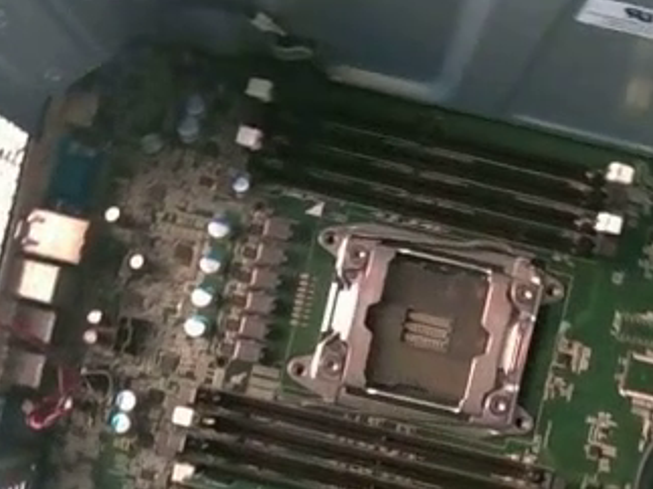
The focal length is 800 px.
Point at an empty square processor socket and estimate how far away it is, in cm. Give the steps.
Location: (423, 324)
Edge pixels: (326, 309), (529, 344)
Apparent size = √((529 − 326)² + (344 − 309)²) = 206 px
Actual size ≈ 8.4 cm
Distance = focal length × actual size / apparent size = 800 × 8.4 / 206 = 32.6 cm
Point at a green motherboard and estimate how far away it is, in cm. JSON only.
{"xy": [647, 354], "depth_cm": 33.0}
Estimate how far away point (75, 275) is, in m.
0.323
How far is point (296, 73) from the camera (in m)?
0.329
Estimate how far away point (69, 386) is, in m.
0.330
